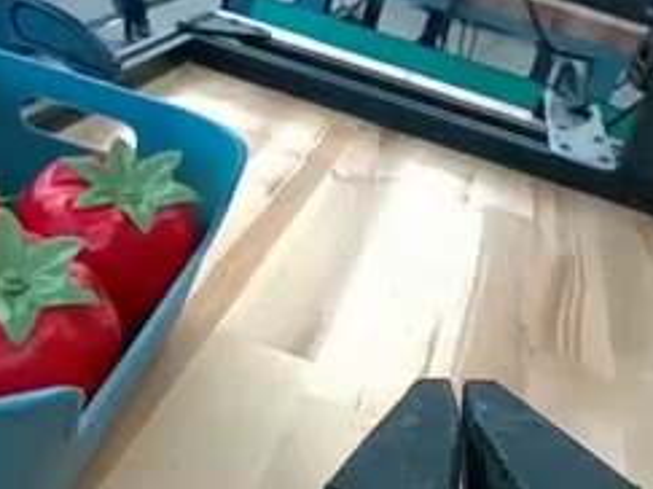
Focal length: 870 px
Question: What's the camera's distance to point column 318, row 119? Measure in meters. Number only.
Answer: 0.639

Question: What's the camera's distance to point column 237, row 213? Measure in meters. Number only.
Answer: 0.464

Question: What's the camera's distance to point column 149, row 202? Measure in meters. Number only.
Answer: 0.310

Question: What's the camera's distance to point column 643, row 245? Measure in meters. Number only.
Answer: 0.576

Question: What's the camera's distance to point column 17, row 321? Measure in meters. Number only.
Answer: 0.231

